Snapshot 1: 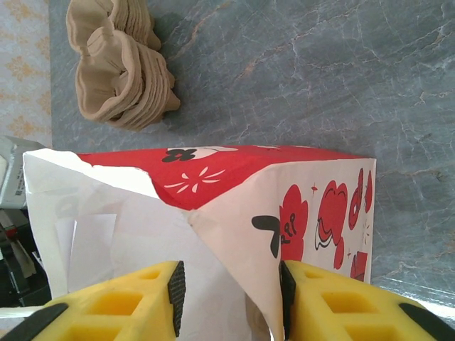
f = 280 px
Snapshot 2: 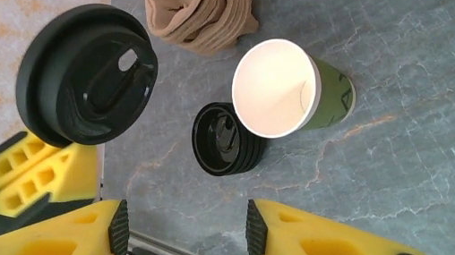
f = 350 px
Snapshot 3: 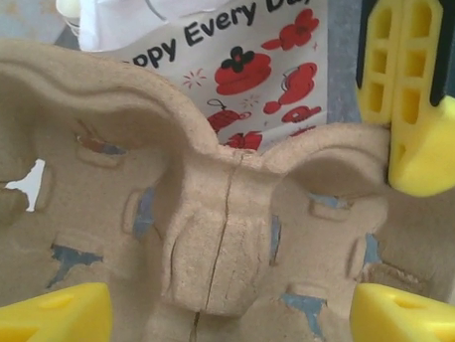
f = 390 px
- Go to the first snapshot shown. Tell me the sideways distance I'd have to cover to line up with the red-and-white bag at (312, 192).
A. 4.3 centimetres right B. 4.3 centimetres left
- A. 4.3 centimetres right
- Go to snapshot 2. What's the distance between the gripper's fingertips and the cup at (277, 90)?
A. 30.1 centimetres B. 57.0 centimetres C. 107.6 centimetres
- A. 30.1 centimetres
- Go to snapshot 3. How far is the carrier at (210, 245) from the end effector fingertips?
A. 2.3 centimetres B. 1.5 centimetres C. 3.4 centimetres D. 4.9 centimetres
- C. 3.4 centimetres
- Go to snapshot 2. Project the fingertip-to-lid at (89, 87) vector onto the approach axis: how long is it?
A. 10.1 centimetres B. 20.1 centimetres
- A. 10.1 centimetres
